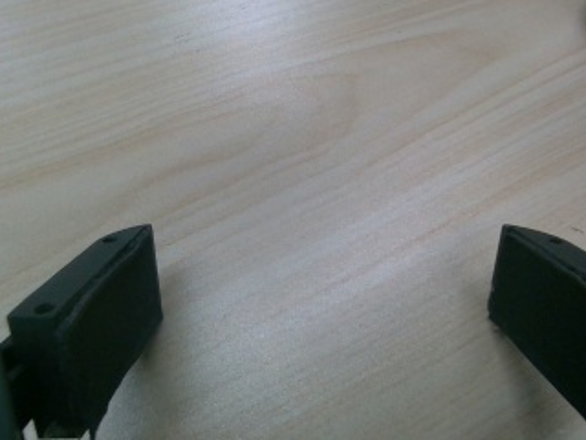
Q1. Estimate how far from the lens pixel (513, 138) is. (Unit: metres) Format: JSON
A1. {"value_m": 0.129}

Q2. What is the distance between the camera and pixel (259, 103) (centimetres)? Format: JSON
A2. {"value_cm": 13.4}

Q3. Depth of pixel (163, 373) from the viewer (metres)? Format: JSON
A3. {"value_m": 0.093}

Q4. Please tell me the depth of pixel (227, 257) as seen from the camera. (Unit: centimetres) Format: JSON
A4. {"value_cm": 10.7}

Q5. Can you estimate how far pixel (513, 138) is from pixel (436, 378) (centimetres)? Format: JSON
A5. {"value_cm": 8.2}

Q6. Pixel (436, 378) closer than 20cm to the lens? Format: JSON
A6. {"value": true}

